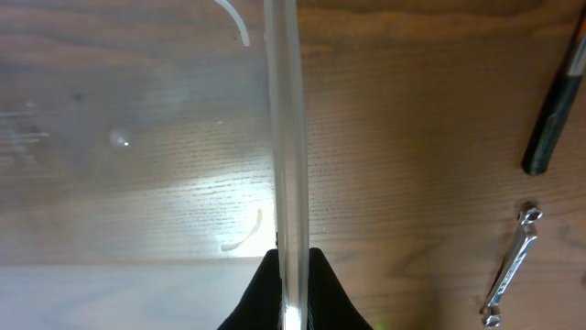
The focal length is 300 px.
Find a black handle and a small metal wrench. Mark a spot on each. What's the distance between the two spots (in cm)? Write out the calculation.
Black handle: pixel (562, 93), depth ≈ 21.4 cm
Small metal wrench: pixel (529, 214), depth ≈ 27.0 cm
Offset across the image ≈ 10.1 cm
Depth offset = 27.0 - 21.4 = 5.6 cm
Total distance = √(offset across the image² + depth offset²) = √(10.1² + 5.6²) = 11.5 cm
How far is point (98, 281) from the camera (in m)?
0.258
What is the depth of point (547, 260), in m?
0.316
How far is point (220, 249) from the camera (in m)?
0.256
